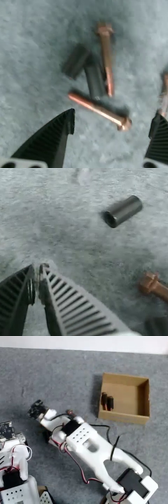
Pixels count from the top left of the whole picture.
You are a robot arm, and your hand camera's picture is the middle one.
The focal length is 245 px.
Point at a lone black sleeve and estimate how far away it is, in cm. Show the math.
Pixel: (123, 210)
Edges: (104, 221), (139, 198)
Size in pixels = √((139 − 104)² + (221 − 198)²) = 42 px
Real size ≈ 3.8 cm
Distance = focal length × real size / size in pixels = 245 × 3.8 / 42 = 22.2 cm
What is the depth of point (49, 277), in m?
0.119
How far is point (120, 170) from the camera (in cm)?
28.1
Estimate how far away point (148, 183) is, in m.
0.265
